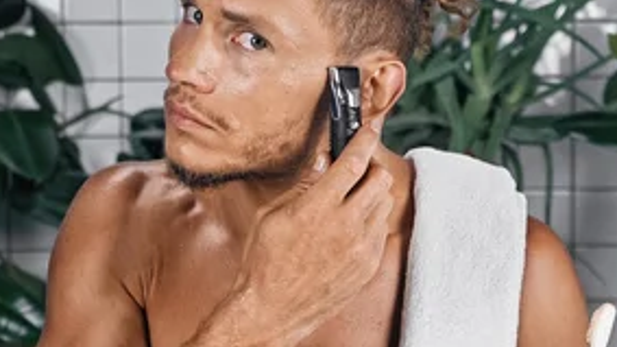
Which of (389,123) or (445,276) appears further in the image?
(389,123)

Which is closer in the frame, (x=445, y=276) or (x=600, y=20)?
(x=445, y=276)

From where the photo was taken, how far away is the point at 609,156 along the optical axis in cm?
274

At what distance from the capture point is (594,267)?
9.00 ft

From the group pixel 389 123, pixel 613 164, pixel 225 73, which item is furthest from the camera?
pixel 613 164

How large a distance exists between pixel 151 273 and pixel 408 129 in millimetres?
911

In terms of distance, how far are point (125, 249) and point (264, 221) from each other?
28cm

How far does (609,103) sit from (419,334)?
1.18 meters

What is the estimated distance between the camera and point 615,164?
274cm

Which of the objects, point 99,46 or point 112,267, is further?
point 99,46

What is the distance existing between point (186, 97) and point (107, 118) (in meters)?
1.34

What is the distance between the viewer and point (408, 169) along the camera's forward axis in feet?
5.16

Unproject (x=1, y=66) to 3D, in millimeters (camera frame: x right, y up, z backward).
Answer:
(-471, 164, -2511)

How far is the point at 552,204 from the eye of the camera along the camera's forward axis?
9.00 ft

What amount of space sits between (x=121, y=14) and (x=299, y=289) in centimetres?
146

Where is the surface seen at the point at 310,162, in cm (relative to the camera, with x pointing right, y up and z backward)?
(0, 1, -144)

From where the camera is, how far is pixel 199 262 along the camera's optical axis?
1.55 metres

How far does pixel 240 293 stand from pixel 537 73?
1.46 metres

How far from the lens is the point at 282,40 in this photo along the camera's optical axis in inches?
55.2

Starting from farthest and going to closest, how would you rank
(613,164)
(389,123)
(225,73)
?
(613,164) > (389,123) > (225,73)

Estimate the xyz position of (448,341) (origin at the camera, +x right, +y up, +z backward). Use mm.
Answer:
(122, -147, -1426)

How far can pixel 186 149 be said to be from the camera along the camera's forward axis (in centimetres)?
140

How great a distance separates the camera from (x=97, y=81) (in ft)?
8.89
